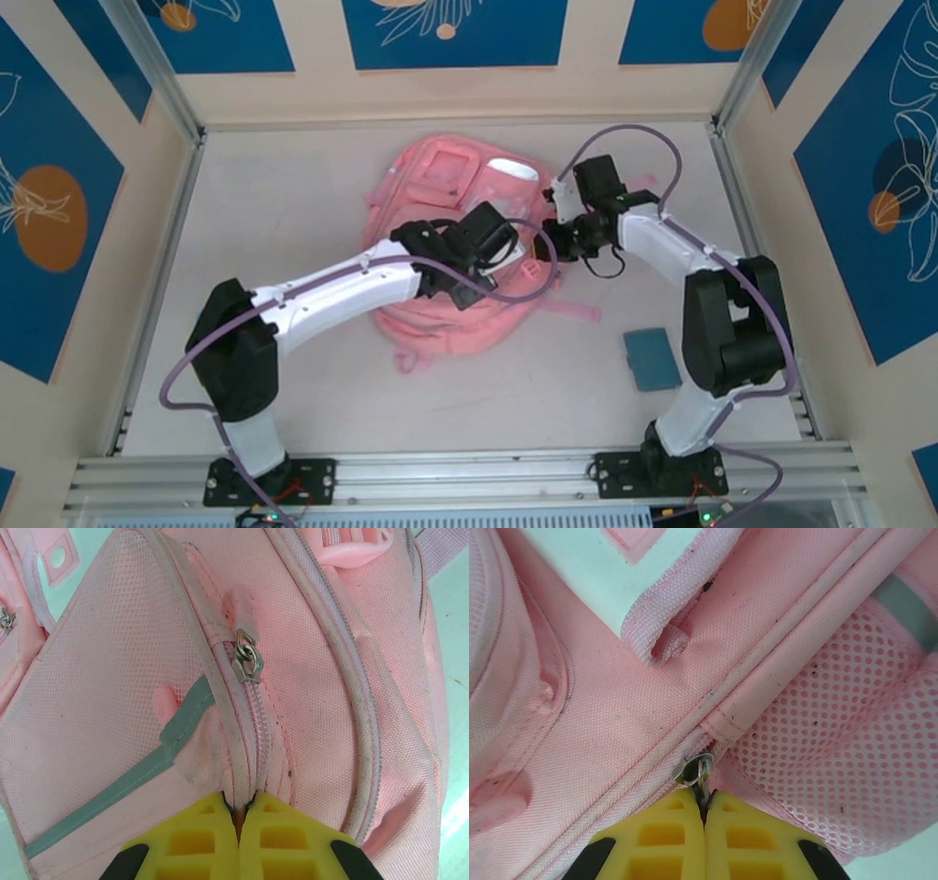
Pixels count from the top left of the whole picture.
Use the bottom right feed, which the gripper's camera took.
(1) Need depth of the point at (569,623) from the camera.
Solution: 10.8 centimetres
(2) I'd like the distance from the camera to the point at (828,695).
Solution: 9.8 centimetres
(3) Find the depth of the point at (481,589).
Solution: 8.8 centimetres
(4) How far off is the point at (505,810) from the point at (715,669)?
Solution: 9.3 centimetres
(5) In terms of distance from the camera, does the point at (505,810) exceed the point at (817,560)?
Solution: yes
(6) What distance is the point at (715,669) from the camera at?
Solution: 8.6 centimetres
